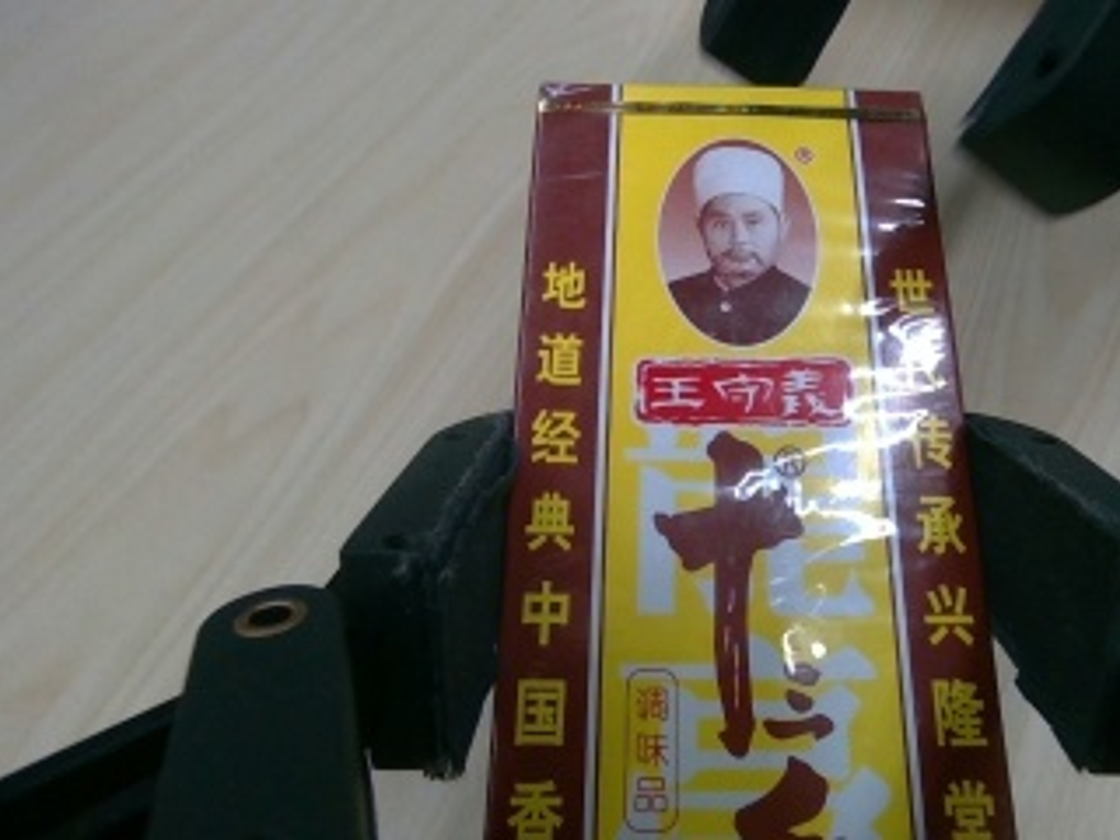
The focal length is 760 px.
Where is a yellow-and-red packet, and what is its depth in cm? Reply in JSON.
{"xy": [747, 687], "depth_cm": 7.7}
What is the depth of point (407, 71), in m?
0.276
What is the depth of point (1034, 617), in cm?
7.8
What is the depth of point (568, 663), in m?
0.077
